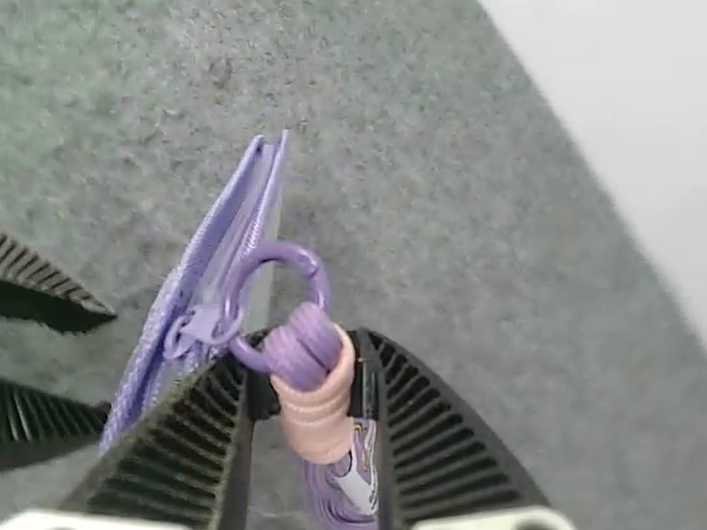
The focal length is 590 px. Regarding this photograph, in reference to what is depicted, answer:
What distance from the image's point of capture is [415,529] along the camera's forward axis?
0.264 feet

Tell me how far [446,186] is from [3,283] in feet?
1.10

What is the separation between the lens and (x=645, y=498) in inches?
18.16

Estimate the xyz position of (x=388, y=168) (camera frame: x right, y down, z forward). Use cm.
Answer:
(2.7, -7.3, 44.3)

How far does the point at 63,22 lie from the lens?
360 mm

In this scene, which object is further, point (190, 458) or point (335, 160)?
point (335, 160)

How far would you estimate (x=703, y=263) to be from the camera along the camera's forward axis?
470 millimetres

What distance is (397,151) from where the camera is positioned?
0.45 meters

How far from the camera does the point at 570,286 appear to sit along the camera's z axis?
0.49 metres

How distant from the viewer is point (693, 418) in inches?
19.84

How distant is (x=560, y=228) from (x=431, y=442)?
17.15 inches

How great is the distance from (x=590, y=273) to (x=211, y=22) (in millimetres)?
360

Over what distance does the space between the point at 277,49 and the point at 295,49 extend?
0.01 metres

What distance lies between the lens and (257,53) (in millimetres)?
421

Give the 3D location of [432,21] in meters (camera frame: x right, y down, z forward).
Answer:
(0.068, -0.209, 0.499)

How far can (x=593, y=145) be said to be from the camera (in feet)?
1.59

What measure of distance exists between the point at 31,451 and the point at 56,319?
0.199ft

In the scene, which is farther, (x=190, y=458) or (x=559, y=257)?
(x=559, y=257)

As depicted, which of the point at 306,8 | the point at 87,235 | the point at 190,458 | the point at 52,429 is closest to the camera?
the point at 190,458

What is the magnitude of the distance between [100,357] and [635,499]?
0.40 metres

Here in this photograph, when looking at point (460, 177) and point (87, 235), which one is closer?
point (87, 235)

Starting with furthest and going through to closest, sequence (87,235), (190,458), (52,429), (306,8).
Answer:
(306,8), (87,235), (52,429), (190,458)

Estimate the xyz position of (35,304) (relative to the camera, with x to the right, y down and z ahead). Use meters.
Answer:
(-0.113, 0.014, 0.209)
